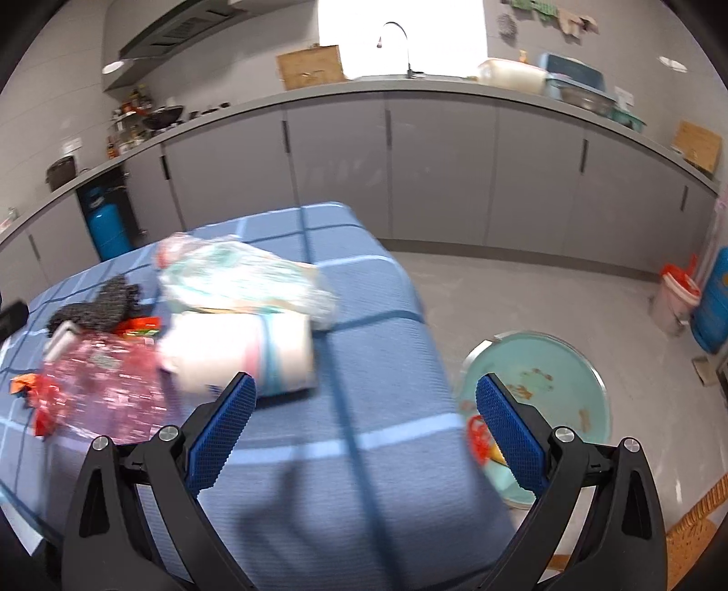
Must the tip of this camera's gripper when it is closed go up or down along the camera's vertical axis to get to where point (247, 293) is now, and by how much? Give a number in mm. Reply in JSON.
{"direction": "up", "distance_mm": 41}

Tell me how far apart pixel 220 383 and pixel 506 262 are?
129.0 centimetres

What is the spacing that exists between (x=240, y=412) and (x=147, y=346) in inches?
5.56

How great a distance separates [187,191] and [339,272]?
4.753 ft

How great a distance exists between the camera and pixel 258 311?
188mm

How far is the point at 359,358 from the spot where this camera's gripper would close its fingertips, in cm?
7.6

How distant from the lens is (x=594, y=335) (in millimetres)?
795

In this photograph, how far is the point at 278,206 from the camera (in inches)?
48.30

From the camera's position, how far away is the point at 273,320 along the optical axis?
0.169 meters

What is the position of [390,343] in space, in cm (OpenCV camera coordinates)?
(2.0, 3.4, 21.3)

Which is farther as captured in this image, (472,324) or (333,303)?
(472,324)

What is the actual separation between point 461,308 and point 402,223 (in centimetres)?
45.1

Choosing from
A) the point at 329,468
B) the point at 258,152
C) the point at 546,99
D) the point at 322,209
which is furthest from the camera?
the point at 258,152

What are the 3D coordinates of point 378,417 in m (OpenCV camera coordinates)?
(0.009, 0.074, 0.165)

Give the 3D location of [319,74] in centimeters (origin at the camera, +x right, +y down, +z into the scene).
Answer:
(-23.8, -118.1, 111.0)

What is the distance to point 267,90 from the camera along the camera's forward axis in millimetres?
1296

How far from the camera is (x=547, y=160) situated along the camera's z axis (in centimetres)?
84.3

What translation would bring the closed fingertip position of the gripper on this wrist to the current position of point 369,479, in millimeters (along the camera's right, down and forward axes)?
(2, 63, 3)

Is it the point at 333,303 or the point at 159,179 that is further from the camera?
the point at 159,179

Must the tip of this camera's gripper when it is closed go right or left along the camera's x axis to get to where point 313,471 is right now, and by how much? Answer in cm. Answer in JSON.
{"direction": "left", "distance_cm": 3.1}

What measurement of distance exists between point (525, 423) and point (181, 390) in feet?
0.588

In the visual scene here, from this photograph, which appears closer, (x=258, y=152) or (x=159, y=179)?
(x=258, y=152)

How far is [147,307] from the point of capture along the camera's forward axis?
0.273 m

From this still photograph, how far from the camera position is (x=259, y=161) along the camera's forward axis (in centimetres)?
109.2

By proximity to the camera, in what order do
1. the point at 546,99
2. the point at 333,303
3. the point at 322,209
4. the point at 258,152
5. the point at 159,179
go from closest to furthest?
the point at 333,303 → the point at 322,209 → the point at 546,99 → the point at 258,152 → the point at 159,179

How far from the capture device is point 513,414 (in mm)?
77

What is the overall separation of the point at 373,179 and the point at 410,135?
24.0 centimetres
